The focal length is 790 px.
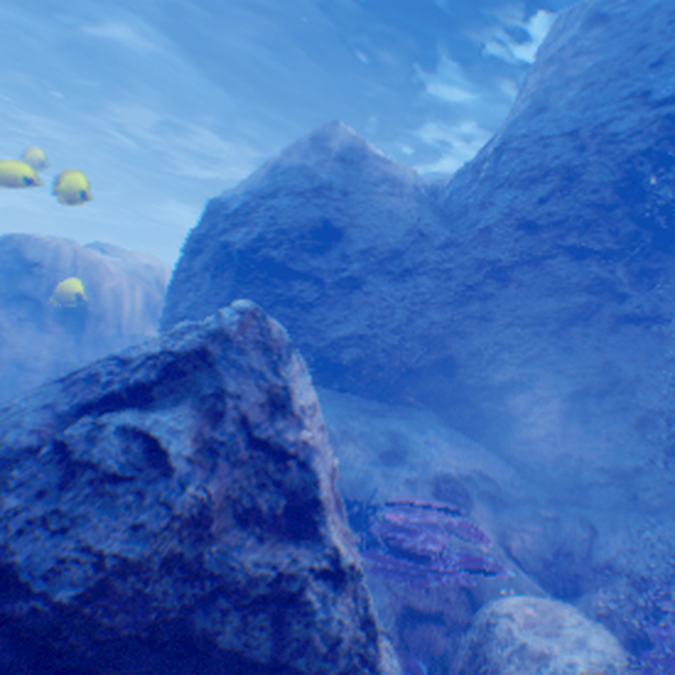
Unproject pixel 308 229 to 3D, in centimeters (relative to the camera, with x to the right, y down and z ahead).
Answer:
(-32, -144, 1038)

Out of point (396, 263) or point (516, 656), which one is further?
point (396, 263)

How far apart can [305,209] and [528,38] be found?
790 cm

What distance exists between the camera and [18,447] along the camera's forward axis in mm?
5357

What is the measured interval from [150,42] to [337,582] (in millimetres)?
18301

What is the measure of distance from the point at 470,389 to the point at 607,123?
3.83 m

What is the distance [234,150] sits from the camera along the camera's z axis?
27935mm

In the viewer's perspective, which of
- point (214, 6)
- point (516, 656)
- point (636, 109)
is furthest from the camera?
point (214, 6)

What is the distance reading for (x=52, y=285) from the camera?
13536mm

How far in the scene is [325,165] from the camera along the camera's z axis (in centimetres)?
1049

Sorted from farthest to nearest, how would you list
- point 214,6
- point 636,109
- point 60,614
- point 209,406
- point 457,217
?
point 214,6
point 457,217
point 636,109
point 209,406
point 60,614

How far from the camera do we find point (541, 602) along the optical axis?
653 centimetres

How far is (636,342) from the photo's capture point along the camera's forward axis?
9.44 m

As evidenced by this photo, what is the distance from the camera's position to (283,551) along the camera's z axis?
207 inches

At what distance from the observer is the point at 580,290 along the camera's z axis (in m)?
9.61

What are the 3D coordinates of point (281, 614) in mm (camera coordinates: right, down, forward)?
(-302, 1698, 5156)

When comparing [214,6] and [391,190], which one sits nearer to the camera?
[391,190]

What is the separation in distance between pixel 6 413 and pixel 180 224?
126 ft

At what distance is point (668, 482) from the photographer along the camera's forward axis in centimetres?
888

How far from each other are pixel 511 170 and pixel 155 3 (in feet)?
38.6

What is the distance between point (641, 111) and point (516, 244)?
2299 millimetres

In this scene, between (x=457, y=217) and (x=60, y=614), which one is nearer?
(x=60, y=614)

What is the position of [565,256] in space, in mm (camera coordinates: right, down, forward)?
(2927, -1045, 9605)
